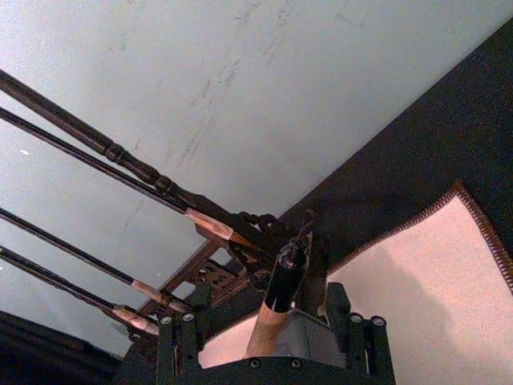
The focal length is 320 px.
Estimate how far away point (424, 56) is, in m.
0.295
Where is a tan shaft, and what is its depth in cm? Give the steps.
Pixel: (269, 324)
Opposite edges: (253, 330), (276, 339)
Size in the image = sqrt((276 - 253)^2 + (339 - 330)^2) = 25 px
Real size: about 1.1 cm
Distance from the camera = focal length * real size / size in the image = 320 * 1.1 / 25 = 14.1 cm
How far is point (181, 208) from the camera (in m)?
0.232
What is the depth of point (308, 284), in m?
0.263
